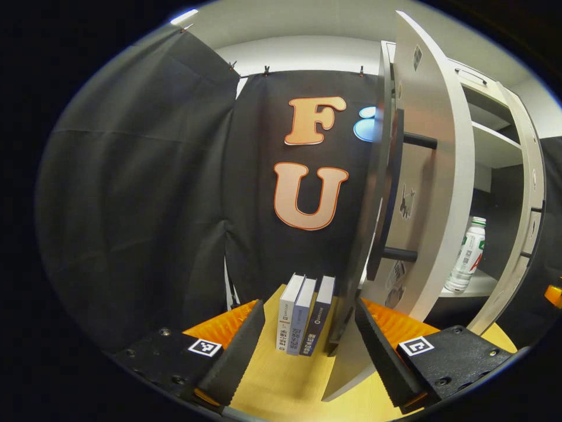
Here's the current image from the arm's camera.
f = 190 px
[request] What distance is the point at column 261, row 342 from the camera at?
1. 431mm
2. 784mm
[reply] 1. 431mm
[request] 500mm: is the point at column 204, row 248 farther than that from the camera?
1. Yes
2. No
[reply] 1. Yes
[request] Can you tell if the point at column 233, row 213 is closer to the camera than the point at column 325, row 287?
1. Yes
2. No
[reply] 2. No
